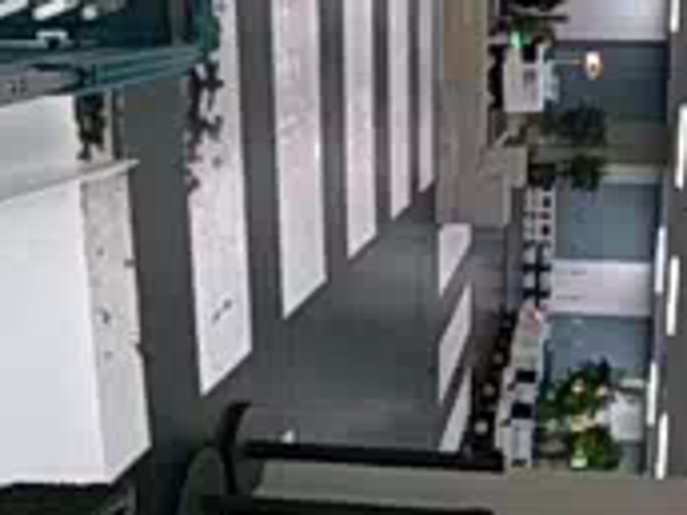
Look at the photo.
**Would you say the point at column 289, row 381 lies more than 6 m from where the camera is?**
No.

**Let me check the distance from the point at column 641, row 105 to the point at column 301, row 481. Tell me briefly.**
Somewhere around 9.78 m.

**is the point at column 301, row 481 more distant from the lens than the point at column 321, row 329**
No.

**Can you tell me which is farther away, the point at column 565, row 185 or the point at column 333, row 133? Tell me briefly.**
The point at column 565, row 185.

**distance from the point at column 289, row 381 to the point at column 561, row 181? Tell me briefly.**
Somewhere around 9.34 m.

**Roughly how far is the point at column 565, row 185 from the point at column 321, row 329 in the actual scene? Tell me briefly.**
About 8.95 m, straight-line.

**Distance of the point at column 561, row 181 from the lens? Tell me briefly.**
12.06 m, roughly.

**In this image, is the point at column 641, row 105 over 20 m away from the camera?**
No.

